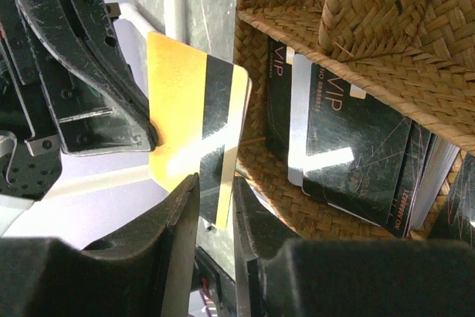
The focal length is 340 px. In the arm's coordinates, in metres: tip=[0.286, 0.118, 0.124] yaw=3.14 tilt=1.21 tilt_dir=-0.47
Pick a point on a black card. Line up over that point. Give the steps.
Black card: at (359, 132)
Going straight down, the gripper lands at: (362, 148)
Offset right in the picture: about -0.003 m
Offset up in the picture: about 0.008 m
Picture right, in the arm's axes = (cos(yaw), sin(yaw)) = (cos(3.14), sin(3.14)) = (-1.000, 0.002)
Picture up, in the arm's axes = (-sin(yaw), cos(yaw)) = (-0.002, -1.000)
Move = offset right * picture right + offset up * picture up = -0.003 * (-1.000, 0.002) + 0.008 * (-0.002, -1.000) = (0.003, -0.008) m
Target = tip + move = (0.286, 0.118) + (0.003, -0.008) = (0.289, 0.110) m
Distance to move = sqrt(0.003^2 + (-0.008)^2) = 0.009 m
Lined up already (within 0.02 m)? 0.009 < 0.02, so yes
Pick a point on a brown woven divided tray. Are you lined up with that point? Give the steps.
Brown woven divided tray: at (425, 25)
Going straight down, the gripper lands at: (362, 148)
Offset right in the picture: about 0.003 m
Offset up in the picture: about 0.062 m
Picture right, in the arm's axes = (cos(yaw), sin(yaw)) = (cos(3.14), sin(3.14)) = (-1.000, 0.002)
Picture up, in the arm's axes = (-sin(yaw), cos(yaw)) = (-0.002, -1.000)
Move = offset right * picture right + offset up * picture up = 0.003 * (-1.000, 0.002) + 0.062 * (-0.002, -1.000) = (-0.003, -0.062) m
Target = tip + move = (0.286, 0.118) + (-0.003, -0.062) = (0.283, 0.056) m
Distance to move = sqrt((-0.003)^2 + (-0.062)^2) = 0.062 m
Lined up (within 0.02 m)? 0.062 >= 0.02, so no
